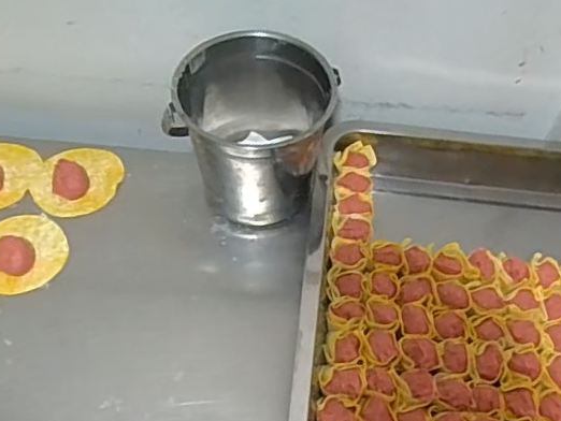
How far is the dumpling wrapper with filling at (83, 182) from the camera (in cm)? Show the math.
Endpoints: (30, 183), (122, 182)
Physical span ≈ 9.1 cm
Span in the image = sqrt((122 - 30)^2 + (183 - 182)^2) = 92 px
Focal length ≈ 610 px
Distance = focal length * physical span / span in the image = 610 * 9.1 / 92 = 60.3 cm
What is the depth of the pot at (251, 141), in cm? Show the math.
Endpoints: (251, 30), (251, 227)
Physical span ≈ 18.4 cm
Span in the image = 227 - 30 = 197 px
Distance = focal length * physical span / span in the image = 610 * 18.4 / 197 = 57.0 cm
